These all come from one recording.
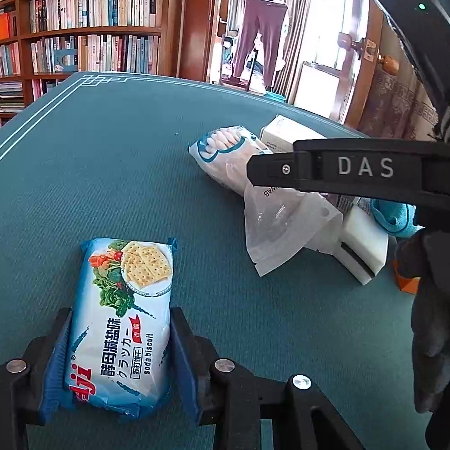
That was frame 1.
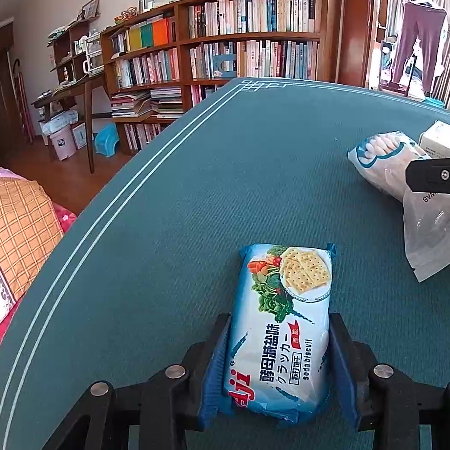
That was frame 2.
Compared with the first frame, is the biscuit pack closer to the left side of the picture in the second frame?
no
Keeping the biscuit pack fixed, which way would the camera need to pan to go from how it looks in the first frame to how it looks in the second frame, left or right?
left
